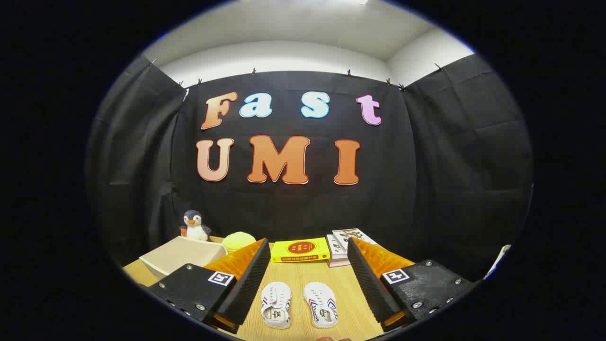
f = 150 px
What is the distance between the surface at (359,191) and the surface at (323,208), measured point to point?
Answer:
252 mm
depth from camera for the surface at (359,191)
Answer:
925 mm
Determine whether the surface at (205,166) is located at a distance greater than 1500 mm from the camera. True or false?
Answer:
false
Estimate depth: the surface at (358,194).
Answer:
924 mm
Please tell me the depth of the surface at (425,102) as seen from the camera.
Answer:
832 mm
Estimate the camera's range to the surface at (323,208).
Answer:
909 mm
